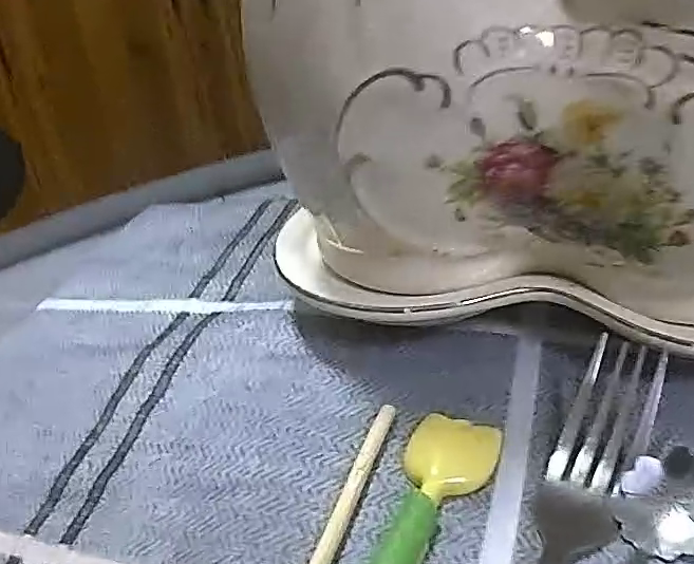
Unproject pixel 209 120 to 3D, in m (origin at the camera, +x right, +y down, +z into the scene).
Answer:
(-0.325, -0.398, 1.518)

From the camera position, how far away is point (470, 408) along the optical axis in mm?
182

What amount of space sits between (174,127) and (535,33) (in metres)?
1.47

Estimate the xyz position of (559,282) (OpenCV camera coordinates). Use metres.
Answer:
(0.064, -0.002, 0.191)

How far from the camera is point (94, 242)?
154.6cm

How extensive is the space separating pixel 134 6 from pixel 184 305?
1.32m

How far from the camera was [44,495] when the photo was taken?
0.579 feet

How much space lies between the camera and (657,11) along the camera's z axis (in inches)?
5.10

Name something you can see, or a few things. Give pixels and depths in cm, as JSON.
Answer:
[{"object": "flower-bowl spoon", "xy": [672, 513], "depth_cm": 13.1}, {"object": "silver fork", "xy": [582, 471], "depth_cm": 15.6}, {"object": "grey striped cloth", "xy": [168, 429], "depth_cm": 19.4}, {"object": "chopstick", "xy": [337, 513], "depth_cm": 15.3}, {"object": "cream ceramic two-pot utensil holder", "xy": [540, 133], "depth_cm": 15.7}]

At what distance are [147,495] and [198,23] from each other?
141.9cm

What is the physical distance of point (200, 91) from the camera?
147.6 cm

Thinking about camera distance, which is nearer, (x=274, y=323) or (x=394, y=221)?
(x=394, y=221)

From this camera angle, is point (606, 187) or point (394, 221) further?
point (394, 221)

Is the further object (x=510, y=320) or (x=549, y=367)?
(x=510, y=320)

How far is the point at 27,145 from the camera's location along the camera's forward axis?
1408 millimetres

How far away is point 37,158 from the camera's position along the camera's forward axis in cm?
143.2

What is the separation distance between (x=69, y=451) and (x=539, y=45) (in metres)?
0.18

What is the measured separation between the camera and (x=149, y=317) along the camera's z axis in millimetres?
251
